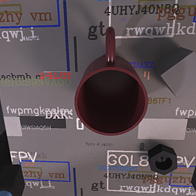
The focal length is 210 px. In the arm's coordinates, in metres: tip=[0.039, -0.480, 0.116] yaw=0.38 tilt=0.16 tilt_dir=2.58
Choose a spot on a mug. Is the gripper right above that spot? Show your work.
Mug: at (111, 94)
Spot straight below the gripper: (107, 80)
Gap right in the image ~ 0.006 m
Gap up in the image ~ -0.018 m
Image right, in the arm's axes = (cos(yaw), sin(yaw)) = (cos(0.38), sin(0.38)) = (0.929, 0.371)
Image up, in the arm's axes = (-sin(yaw), cos(yaw)) = (-0.371, 0.929)
Move = gap right * image right + gap up * image up = 0.006 * (0.929, 0.371) + (-0.018) * (-0.371, 0.929) = (0.012, -0.014) m
Goal = tip + move = (0.039, -0.480) + (0.012, -0.014) = (0.051, -0.494) m
Distance to move = sqrt(0.012**2 + (-0.014)**2) = 0.018 m
Lined up (within 0.02 m)? 0.018 < 0.02, so yes
